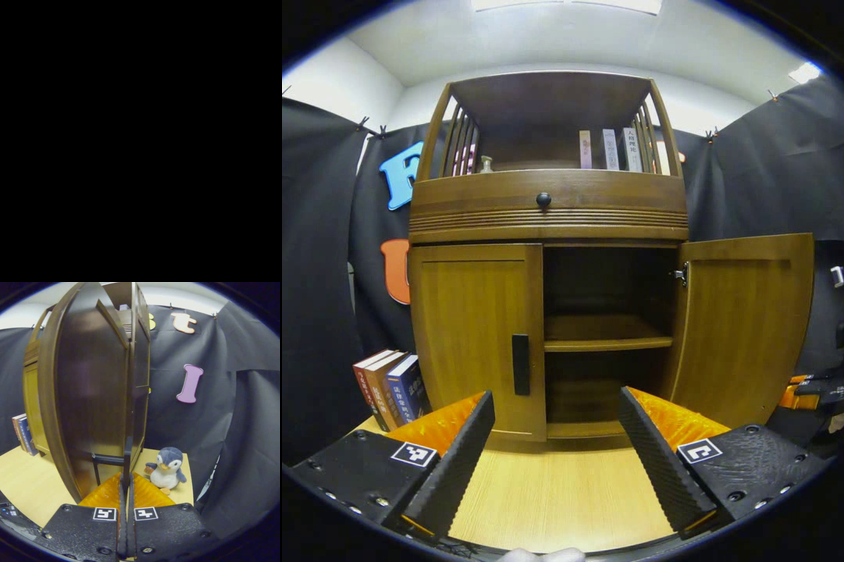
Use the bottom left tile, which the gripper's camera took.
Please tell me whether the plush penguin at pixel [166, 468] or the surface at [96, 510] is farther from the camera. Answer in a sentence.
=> Of the plush penguin at pixel [166, 468] and the surface at [96, 510], the one with the larger depth is the plush penguin at pixel [166, 468].
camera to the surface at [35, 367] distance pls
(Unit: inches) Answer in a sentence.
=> From where the picture was taken, the surface at [35, 367] is about 13.4 inches away.
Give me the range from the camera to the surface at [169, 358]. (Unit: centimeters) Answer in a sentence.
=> The camera is separated from the surface at [169, 358] by 72.8 centimeters.
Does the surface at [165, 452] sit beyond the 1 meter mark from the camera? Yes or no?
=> no
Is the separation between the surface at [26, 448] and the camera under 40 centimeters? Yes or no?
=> no
